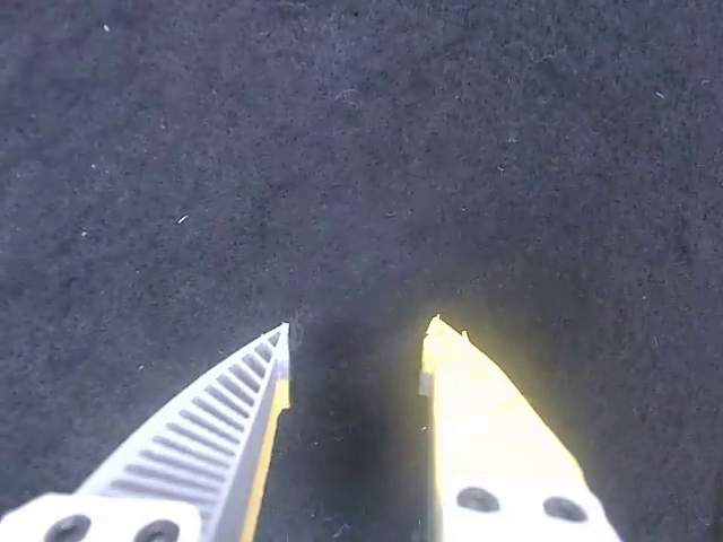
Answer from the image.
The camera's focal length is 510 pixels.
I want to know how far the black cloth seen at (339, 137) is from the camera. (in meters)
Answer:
0.15 m
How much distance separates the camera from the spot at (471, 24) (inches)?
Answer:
6 in
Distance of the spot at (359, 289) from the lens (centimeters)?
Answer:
15 cm
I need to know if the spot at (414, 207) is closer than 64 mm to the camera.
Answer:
no
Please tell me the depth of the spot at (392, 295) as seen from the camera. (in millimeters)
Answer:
157 mm
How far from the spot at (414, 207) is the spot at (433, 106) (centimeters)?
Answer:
3 cm
